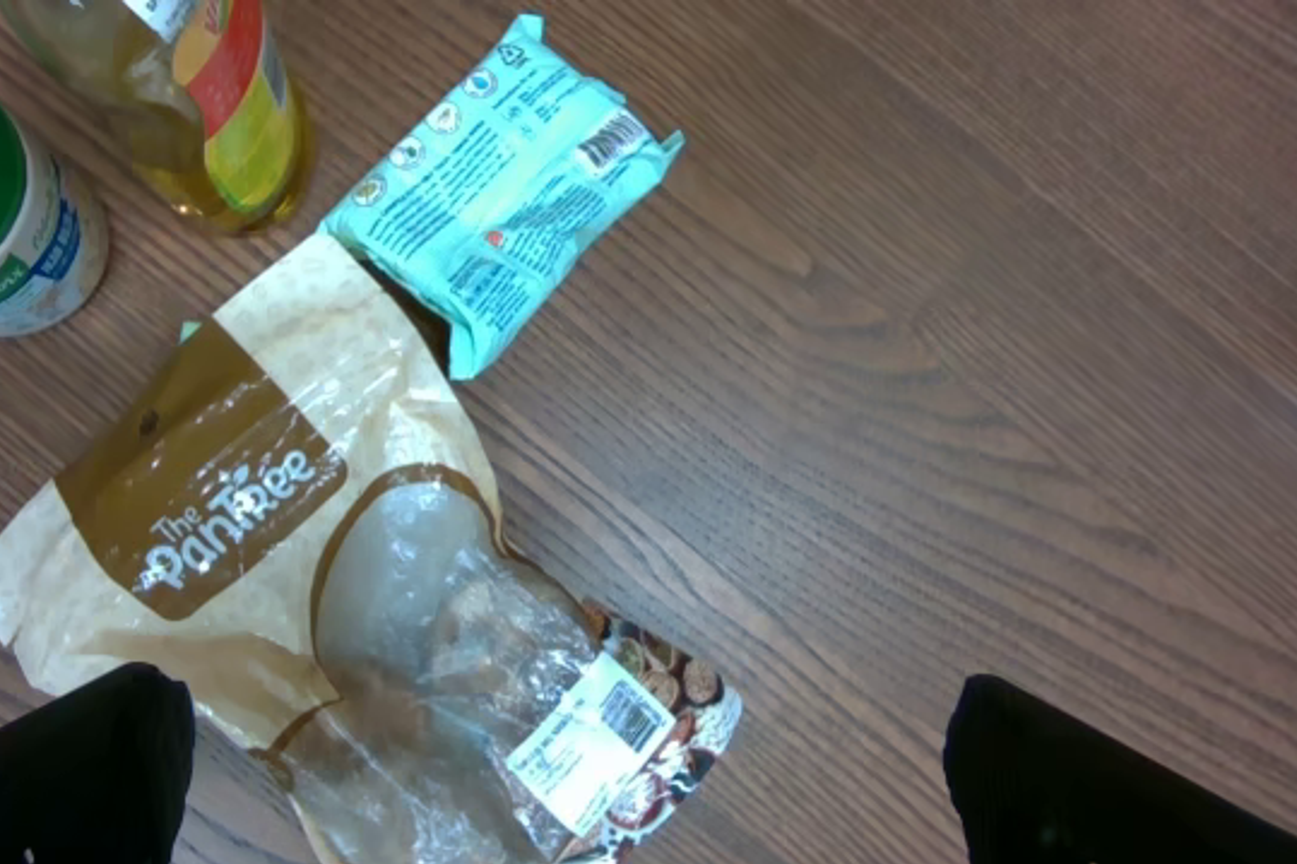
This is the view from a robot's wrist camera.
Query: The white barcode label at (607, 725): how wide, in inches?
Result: 1.3 in
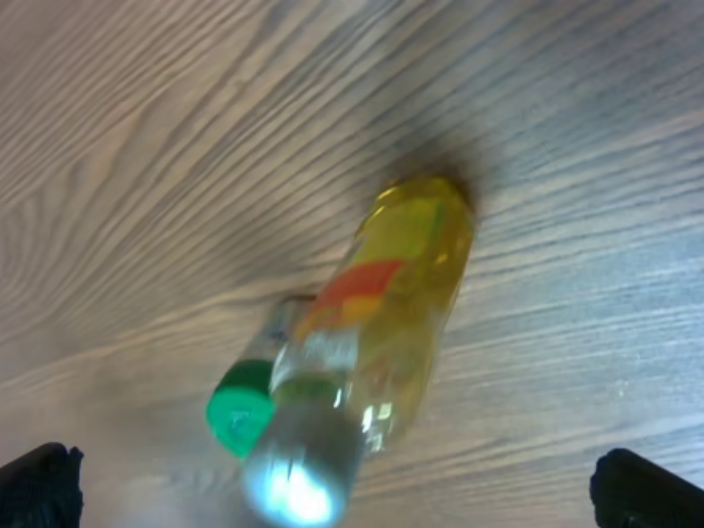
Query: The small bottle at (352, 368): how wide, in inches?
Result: 1.8 in
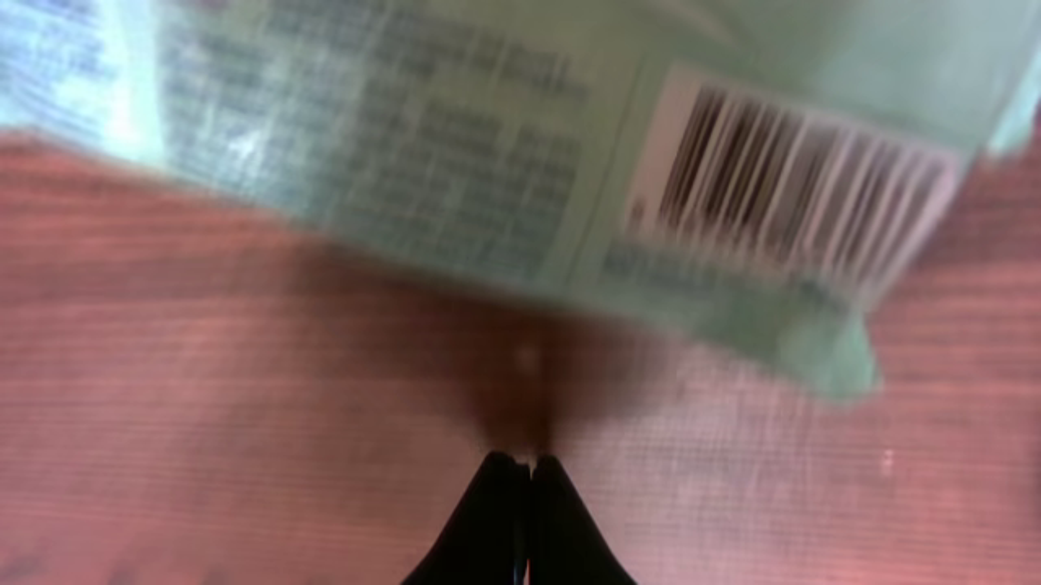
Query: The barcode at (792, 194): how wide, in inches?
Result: 0.8 in
